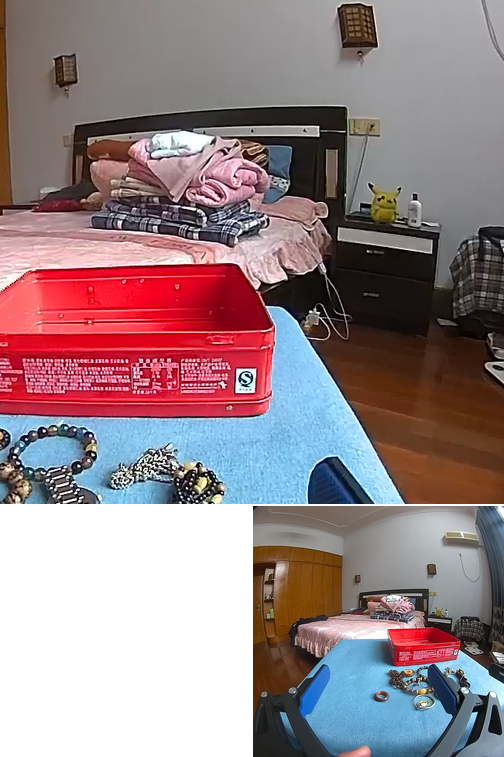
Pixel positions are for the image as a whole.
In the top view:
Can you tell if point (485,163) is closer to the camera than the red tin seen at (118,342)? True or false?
false
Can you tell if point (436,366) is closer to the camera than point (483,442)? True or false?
false
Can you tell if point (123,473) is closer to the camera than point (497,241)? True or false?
true
